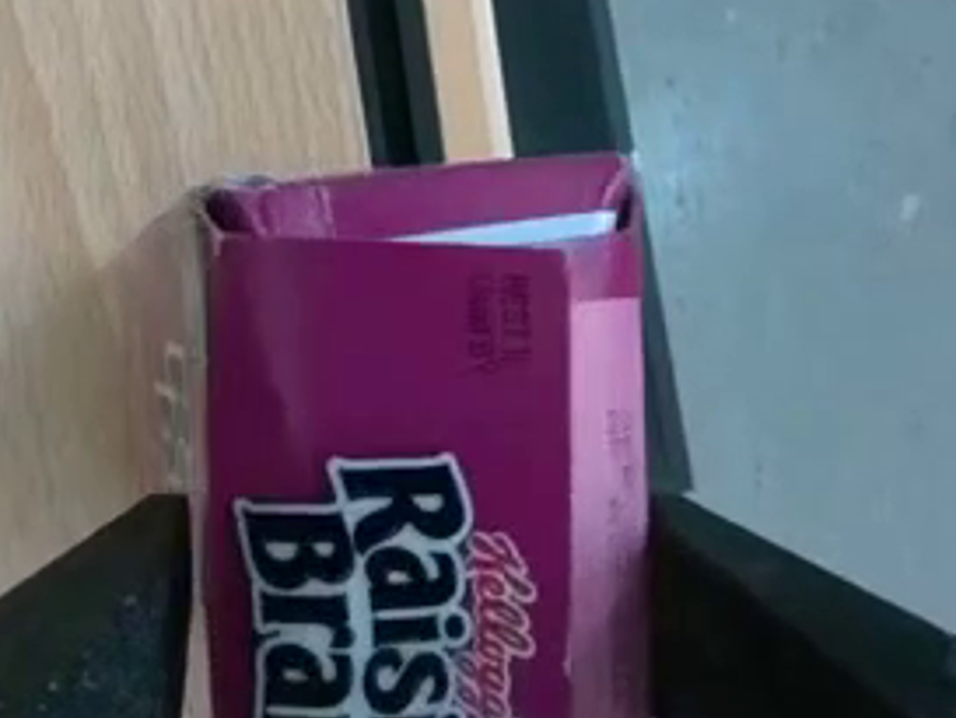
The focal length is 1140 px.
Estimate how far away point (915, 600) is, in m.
1.290
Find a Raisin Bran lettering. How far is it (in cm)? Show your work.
Position in the image: (355, 562)
Opposite edges: (257, 649), (467, 644)
Size in the image = √((467 - 257)² + (649 - 644)²) = 210 px
True size ≈ 1.7 cm
Depth = focal length × true size / size in the image = 1140 × 1.7 / 210 = 9.2 cm
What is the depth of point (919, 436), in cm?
127.6
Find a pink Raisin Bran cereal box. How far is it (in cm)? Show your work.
Position in the image: (386, 337)
Opposite edges: (199, 588), (644, 574)
Size in the image = √((644 - 199)² + (588 - 574)²) = 445 px
True size ≈ 3.7 cm
Depth = focal length × true size / size in the image = 1140 × 3.7 / 445 = 9.5 cm
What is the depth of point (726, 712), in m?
0.087
